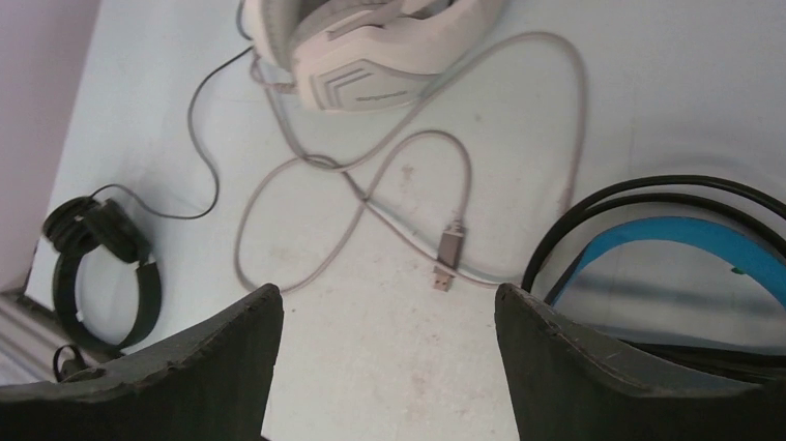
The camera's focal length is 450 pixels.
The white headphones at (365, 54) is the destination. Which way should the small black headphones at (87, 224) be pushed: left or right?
right
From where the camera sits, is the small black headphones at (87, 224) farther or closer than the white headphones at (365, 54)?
farther
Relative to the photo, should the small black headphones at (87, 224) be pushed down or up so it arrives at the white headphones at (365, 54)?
up
